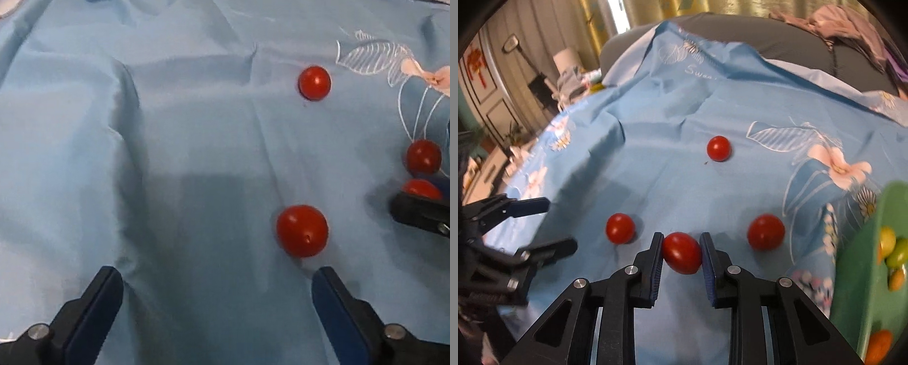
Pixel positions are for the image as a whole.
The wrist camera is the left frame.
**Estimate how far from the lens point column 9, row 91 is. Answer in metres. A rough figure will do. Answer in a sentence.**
The camera is separated from point column 9, row 91 by 0.21 m.

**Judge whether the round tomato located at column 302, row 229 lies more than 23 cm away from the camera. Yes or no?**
no

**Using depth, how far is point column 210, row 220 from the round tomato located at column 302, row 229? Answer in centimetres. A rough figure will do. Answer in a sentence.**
The round tomato located at column 302, row 229 lies at a distance from point column 210, row 220 of about 5 cm.

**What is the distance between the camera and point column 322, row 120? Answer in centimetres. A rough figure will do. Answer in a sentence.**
From where the picture was taken, point column 322, row 120 is about 23 cm away.

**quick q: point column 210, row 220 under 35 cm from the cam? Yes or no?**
yes

